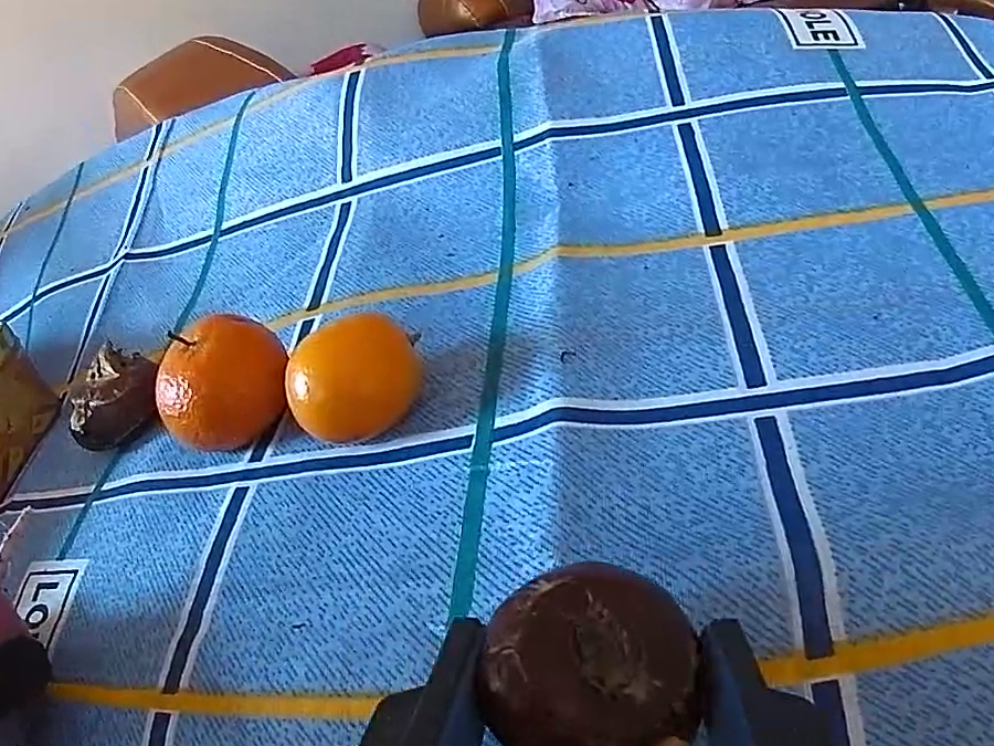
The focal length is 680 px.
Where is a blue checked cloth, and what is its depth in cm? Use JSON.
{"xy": [913, 364], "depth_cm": 17.3}
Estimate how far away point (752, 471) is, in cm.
16.1
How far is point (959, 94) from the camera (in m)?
0.238
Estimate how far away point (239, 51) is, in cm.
105.7
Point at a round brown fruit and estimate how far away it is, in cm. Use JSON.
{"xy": [588, 673], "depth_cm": 10.0}
